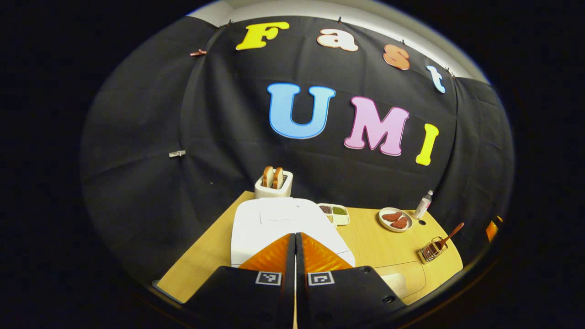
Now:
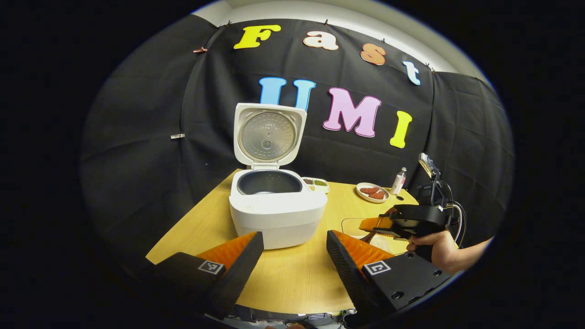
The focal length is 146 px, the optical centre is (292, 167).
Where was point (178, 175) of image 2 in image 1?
[180, 195]
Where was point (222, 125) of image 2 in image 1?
[226, 140]
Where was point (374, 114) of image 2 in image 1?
[401, 129]
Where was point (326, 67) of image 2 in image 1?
[346, 72]
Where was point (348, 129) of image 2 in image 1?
[373, 147]
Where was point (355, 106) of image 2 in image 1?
[381, 119]
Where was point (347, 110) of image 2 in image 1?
[372, 125]
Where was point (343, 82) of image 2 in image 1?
[367, 90]
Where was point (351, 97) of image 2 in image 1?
[377, 108]
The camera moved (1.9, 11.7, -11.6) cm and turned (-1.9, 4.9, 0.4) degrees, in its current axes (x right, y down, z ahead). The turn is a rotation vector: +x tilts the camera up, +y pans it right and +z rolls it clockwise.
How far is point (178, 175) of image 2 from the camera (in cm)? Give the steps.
Match in image 1: (180, 195)
Lens distortion: too large to triangulate
Estimated depth: about 74.9 cm
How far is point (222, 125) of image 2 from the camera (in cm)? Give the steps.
Match in image 1: (226, 140)
Lens distortion: too large to triangulate
Estimated depth: about 79.7 cm
